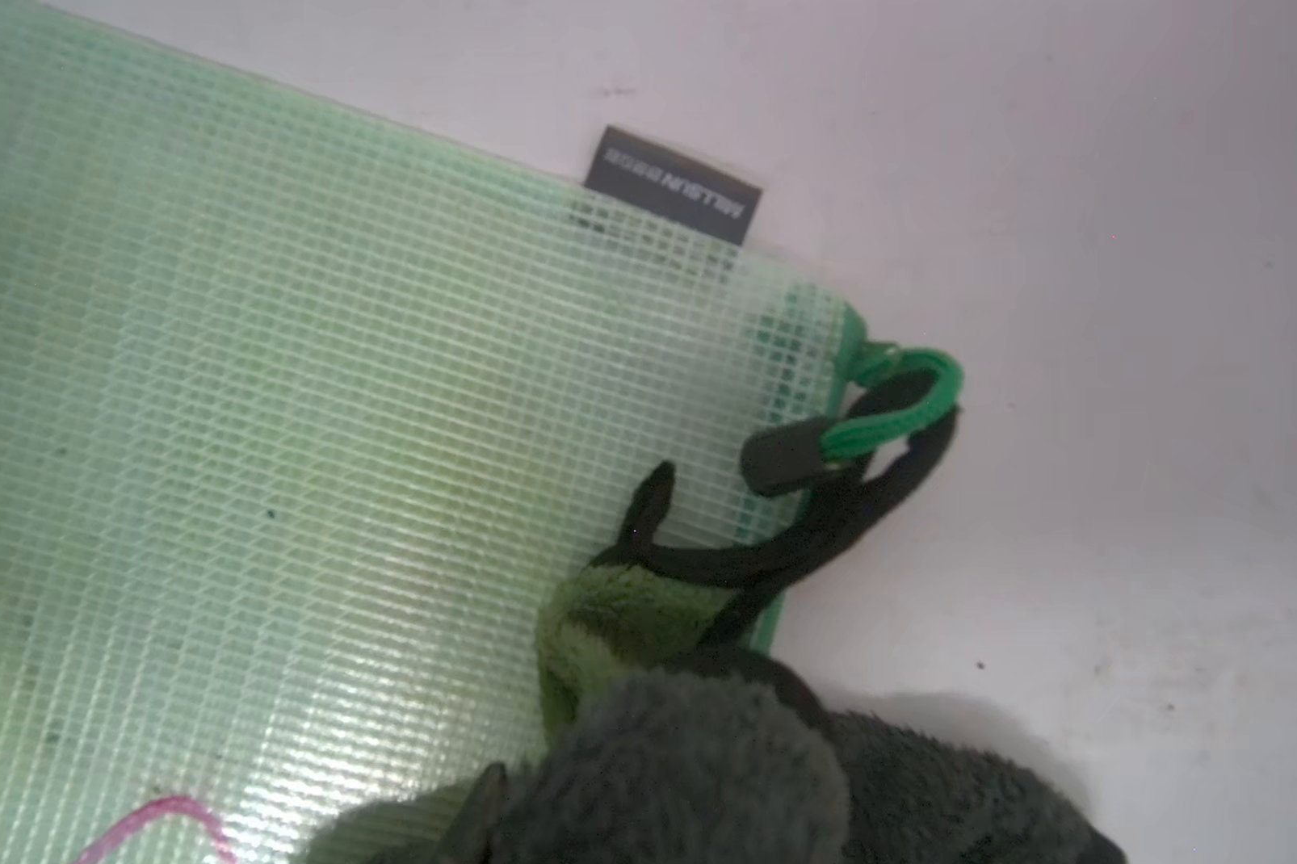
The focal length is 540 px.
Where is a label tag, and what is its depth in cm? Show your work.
Pixel: (648, 176)
Edge pixels: (595, 155), (752, 217)
Size in the image = √((752 - 595)² + (217 - 155)²) = 169 px
Physical size ≈ 3.6 cm
Depth = focal length · physical size / size in the image = 540 · 3.6 / 169 = 11.5 cm
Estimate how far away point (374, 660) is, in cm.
11.2
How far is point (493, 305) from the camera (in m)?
0.114
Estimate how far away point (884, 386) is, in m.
0.104
